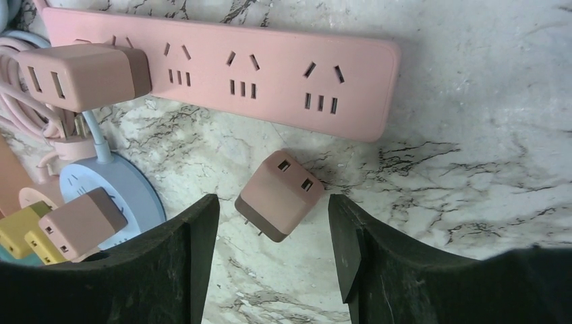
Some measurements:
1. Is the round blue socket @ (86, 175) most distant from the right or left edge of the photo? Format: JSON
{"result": "right"}
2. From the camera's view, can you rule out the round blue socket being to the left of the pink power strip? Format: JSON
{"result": "no"}
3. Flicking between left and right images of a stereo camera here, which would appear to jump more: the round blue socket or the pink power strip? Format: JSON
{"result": "the pink power strip"}
